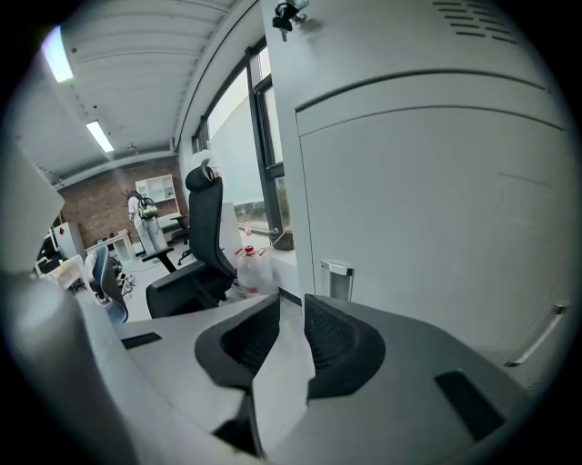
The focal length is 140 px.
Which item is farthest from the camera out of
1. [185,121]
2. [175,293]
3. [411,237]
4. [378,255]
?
[185,121]

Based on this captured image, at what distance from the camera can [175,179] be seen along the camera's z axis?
9.937ft

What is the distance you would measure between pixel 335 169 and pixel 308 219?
0.06m

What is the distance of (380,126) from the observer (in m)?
0.08

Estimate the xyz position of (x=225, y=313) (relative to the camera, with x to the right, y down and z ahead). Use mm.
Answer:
(-39, 49, 70)

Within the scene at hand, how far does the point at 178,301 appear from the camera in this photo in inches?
19.94

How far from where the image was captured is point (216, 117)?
1685mm

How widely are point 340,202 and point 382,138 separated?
67 mm

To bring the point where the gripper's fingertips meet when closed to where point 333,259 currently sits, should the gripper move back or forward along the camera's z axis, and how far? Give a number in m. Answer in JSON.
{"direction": "forward", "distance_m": 0.048}

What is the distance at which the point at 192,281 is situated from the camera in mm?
513

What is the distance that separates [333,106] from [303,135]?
0.139ft

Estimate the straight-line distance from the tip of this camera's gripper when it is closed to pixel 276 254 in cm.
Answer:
97.4

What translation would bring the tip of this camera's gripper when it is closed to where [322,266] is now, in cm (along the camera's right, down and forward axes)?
(4.7, -0.9, 6.2)

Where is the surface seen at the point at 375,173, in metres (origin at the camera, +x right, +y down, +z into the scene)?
(0.069, -0.047, 0.097)

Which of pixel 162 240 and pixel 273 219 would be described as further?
pixel 162 240

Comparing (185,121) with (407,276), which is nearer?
(407,276)

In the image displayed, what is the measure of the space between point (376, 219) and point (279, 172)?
1179 millimetres

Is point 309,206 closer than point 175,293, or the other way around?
point 309,206

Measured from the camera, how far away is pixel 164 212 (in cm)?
299.1

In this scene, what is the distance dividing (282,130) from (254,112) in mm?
1377

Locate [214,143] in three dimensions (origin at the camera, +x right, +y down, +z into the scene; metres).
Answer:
(-1.303, -1.498, 1.933)

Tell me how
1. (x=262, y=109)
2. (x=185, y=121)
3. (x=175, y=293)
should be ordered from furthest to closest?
1. (x=185, y=121)
2. (x=262, y=109)
3. (x=175, y=293)

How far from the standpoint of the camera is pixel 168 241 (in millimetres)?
3065

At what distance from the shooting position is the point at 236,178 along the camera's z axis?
169.1cm

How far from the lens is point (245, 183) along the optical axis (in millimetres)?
1570

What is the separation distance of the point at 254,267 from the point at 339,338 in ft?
3.09

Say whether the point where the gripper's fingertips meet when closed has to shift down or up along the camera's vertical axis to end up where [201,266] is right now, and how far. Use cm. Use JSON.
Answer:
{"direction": "down", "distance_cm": 10.2}
